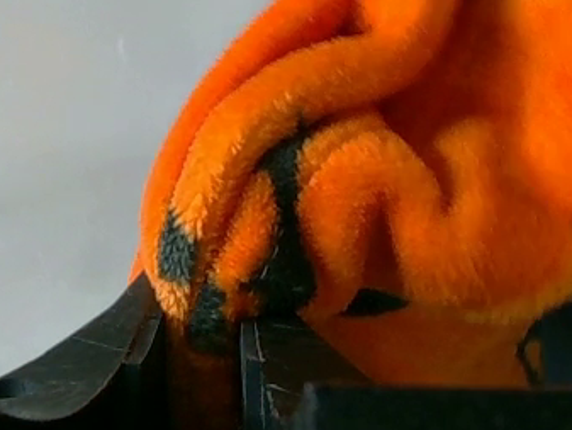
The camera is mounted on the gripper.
Between pixel x=148, y=150 and the cloth seen at x=477, y=121, the greater distance from the camera belongs to pixel x=148, y=150.
Between pixel x=387, y=90 and pixel x=72, y=237, the greater distance from the camera belongs to pixel x=72, y=237.
Between pixel x=87, y=398 and pixel x=471, y=344, the greater distance from the camera belongs to pixel x=471, y=344.
Pixel x=240, y=121 appears at a camera distance of 10 cm.
Pixel x=326, y=327 has a depth from the camera of 11 cm.
The vector from pixel x=326, y=327 to the cloth seen at x=477, y=121 has a length of 4 cm.
